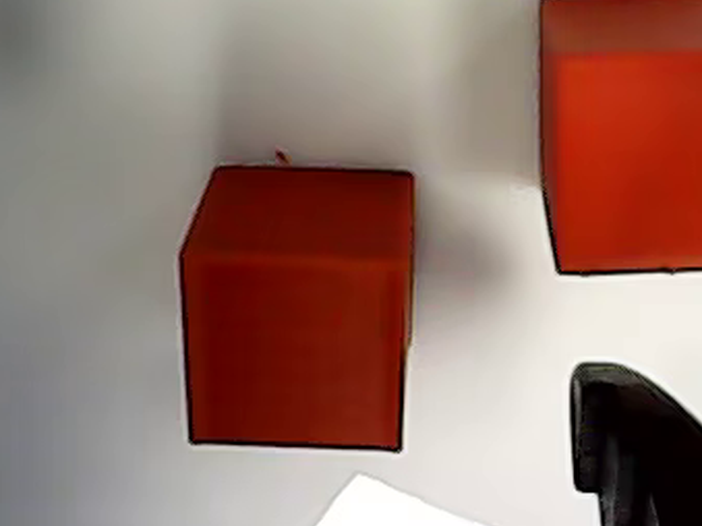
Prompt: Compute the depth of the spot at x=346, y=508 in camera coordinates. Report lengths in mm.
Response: Roughly 147 millimetres.

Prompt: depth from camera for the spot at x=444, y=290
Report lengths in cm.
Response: Roughly 13.5 centimetres.

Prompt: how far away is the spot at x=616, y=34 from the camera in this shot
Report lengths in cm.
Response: Roughly 10.6 centimetres.

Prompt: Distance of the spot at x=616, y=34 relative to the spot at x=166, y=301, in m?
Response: Roughly 0.064 metres.

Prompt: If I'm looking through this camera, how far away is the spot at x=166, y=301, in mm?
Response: Roughly 139 millimetres.

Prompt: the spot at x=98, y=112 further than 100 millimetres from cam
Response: Yes.

